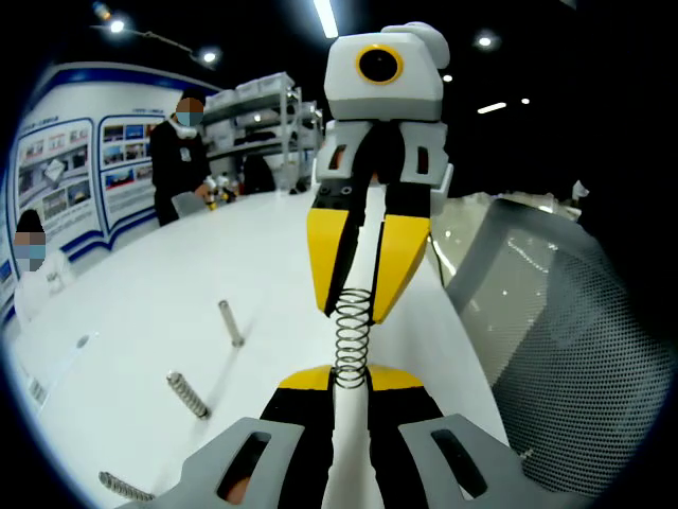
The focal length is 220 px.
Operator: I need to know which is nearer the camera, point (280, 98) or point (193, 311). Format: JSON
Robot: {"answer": "point (193, 311)"}
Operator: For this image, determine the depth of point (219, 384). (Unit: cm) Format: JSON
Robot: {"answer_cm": 17.3}
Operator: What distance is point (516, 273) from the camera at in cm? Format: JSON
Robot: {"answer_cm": 21.6}
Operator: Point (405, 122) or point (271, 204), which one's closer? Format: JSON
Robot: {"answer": "point (405, 122)"}
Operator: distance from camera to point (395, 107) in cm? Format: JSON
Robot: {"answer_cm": 11.7}
